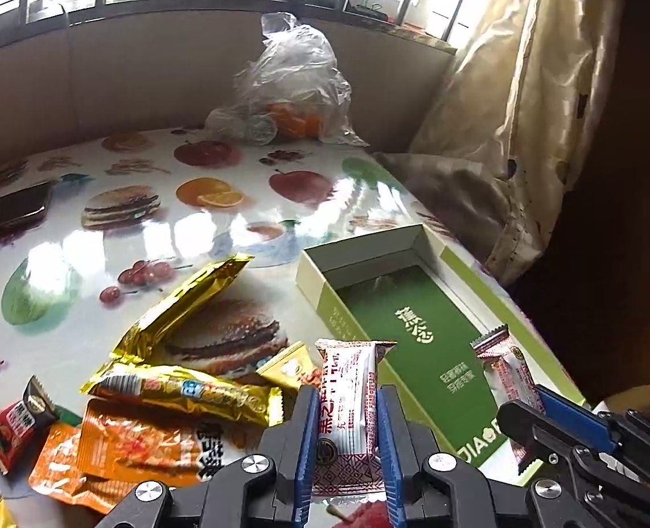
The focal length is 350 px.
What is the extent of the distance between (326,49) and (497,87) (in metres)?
0.458

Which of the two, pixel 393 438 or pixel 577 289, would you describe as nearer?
pixel 393 438

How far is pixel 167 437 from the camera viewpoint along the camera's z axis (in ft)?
0.583

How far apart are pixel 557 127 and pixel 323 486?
29.33 inches

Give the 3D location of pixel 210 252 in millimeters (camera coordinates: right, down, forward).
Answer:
(-106, -12, 315)

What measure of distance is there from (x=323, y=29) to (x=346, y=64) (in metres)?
0.092

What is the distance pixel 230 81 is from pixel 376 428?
604 millimetres

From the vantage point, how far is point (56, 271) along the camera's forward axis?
257 mm

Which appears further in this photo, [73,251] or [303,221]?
[303,221]

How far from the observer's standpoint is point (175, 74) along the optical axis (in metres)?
0.485

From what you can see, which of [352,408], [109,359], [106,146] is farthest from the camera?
[106,146]

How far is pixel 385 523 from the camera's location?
0.563 feet

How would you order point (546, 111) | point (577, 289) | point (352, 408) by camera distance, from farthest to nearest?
point (577, 289) > point (546, 111) > point (352, 408)

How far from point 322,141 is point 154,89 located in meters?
0.302

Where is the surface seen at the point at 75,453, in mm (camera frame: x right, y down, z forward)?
(-154, 107, 149)

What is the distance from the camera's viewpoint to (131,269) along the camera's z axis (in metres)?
0.279

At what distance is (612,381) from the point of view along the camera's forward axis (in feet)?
2.241

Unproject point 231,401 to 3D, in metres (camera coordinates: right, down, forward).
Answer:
(-0.057, 0.081, 0.193)

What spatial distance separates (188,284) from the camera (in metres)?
0.253

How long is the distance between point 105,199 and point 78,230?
2.32 inches

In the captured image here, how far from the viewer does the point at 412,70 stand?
2.210 ft

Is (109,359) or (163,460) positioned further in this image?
(109,359)

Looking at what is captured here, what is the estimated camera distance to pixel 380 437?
0.096m
